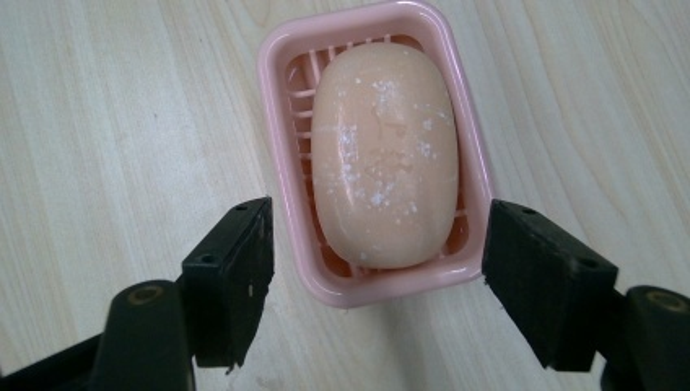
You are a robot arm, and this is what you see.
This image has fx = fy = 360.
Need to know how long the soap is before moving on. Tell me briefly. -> Probably 8.9 cm.
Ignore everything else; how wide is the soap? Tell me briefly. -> Maybe 5.8 cm.
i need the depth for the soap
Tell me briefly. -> Looks like 13.2 cm.
